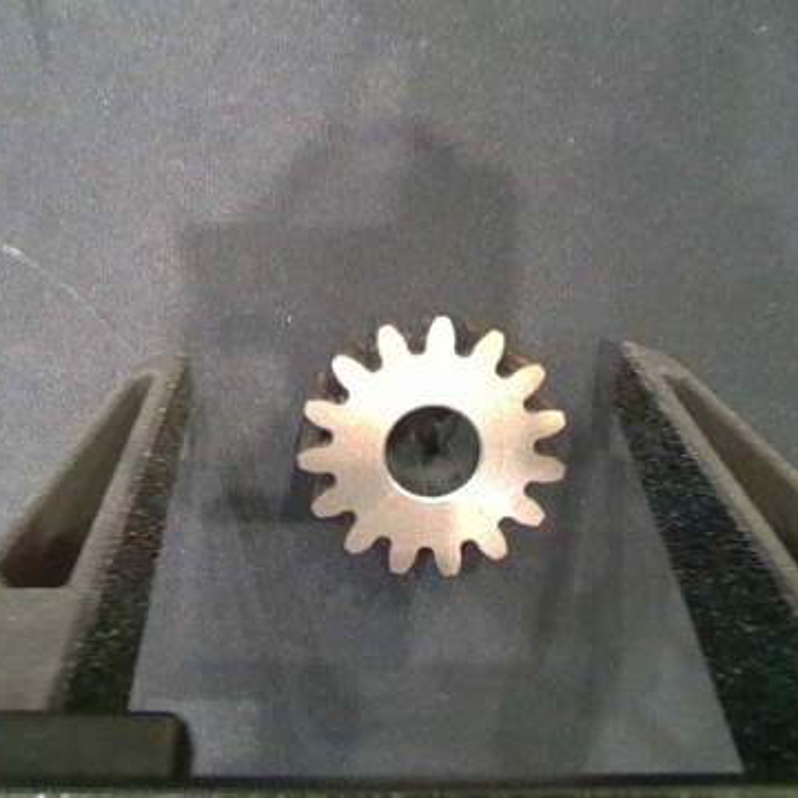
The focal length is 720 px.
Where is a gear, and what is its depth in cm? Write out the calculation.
Location: (431, 457)
Opposite edges: (431, 324), (431, 550)
Size in the image = 550 - 324 = 226 px
Real size ≈ 3.6 cm
Distance = focal length * real size / size in the image = 720 * 3.6 / 226 = 11.5 cm
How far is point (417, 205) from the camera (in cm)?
13.0
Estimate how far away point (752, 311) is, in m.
0.132
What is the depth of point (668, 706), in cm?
15.1
